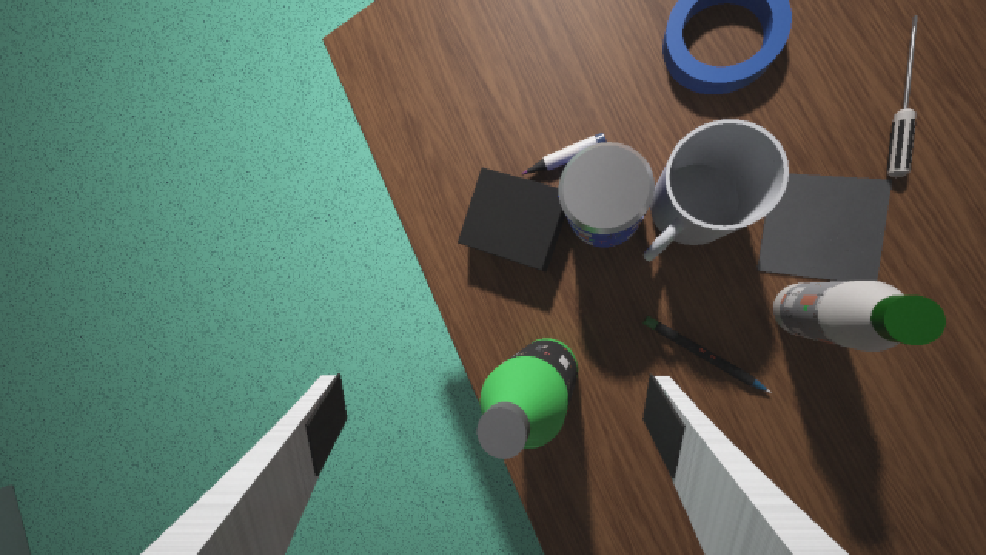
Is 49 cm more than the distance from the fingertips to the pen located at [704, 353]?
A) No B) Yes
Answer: B
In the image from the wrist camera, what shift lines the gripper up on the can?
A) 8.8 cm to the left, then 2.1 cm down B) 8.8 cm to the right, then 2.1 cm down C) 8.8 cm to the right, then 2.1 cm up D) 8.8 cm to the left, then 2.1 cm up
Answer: C
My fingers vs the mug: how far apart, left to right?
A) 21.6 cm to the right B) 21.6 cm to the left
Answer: A
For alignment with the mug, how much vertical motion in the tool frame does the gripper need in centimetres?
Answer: 1.8 cm up
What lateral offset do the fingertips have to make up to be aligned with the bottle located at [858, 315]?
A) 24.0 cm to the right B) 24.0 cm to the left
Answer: A
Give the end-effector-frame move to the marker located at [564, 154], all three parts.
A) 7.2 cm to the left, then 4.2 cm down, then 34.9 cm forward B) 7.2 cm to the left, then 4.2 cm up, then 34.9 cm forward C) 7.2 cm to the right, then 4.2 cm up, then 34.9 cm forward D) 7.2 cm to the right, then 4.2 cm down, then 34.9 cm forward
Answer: C
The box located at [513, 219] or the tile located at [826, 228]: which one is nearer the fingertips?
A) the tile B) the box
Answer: B
